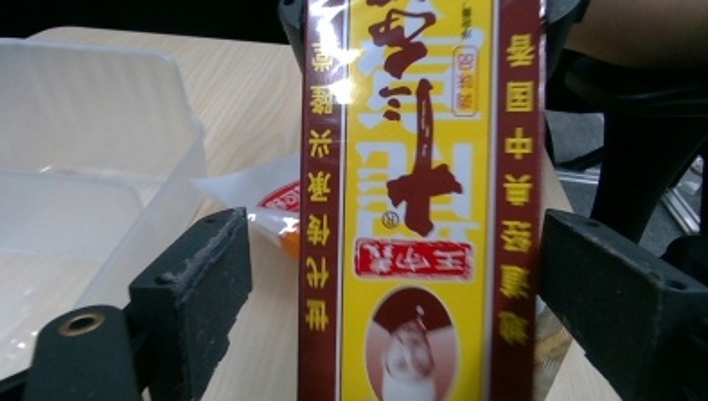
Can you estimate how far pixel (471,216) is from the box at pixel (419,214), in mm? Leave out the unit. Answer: 12
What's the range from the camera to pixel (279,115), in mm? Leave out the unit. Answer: 370
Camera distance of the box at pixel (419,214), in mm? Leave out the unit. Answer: 89
